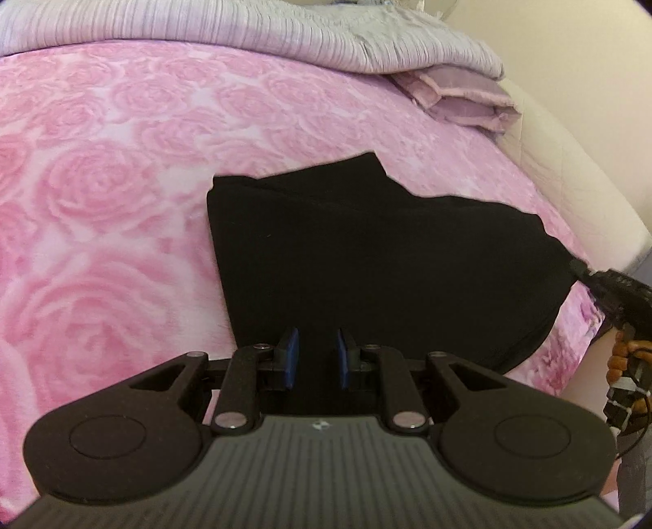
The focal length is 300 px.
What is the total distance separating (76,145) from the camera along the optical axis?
0.710 feet

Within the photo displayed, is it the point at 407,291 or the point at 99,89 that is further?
the point at 99,89

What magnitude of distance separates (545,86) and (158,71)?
1400 millimetres

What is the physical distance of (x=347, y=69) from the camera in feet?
2.236

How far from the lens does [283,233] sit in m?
0.213

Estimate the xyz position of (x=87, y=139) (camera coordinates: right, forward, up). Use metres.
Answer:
(-0.242, 0.226, 0.126)

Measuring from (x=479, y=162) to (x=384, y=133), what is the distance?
13.93 inches

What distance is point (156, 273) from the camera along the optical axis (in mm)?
178

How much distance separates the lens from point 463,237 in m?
0.293

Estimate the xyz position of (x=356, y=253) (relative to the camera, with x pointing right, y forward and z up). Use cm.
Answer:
(2.6, 22.7, 0.6)

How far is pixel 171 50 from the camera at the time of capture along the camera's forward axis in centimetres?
43.0

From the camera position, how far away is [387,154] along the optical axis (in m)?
0.462

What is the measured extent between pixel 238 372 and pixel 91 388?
10.8cm

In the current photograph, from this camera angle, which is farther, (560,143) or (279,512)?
(560,143)

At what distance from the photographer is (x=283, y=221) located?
0.718 feet

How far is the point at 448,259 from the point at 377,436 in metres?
0.233

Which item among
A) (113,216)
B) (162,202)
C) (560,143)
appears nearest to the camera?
(113,216)

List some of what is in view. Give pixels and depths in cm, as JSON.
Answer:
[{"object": "black garment", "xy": [366, 260], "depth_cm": 22.6}, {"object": "pink rose-patterned blanket", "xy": [102, 183], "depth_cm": 20.4}, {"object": "folded mauve cloth", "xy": [460, 97], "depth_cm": 79.2}, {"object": "lilac ribbed bedspread", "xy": [244, 32], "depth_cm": 50.4}]
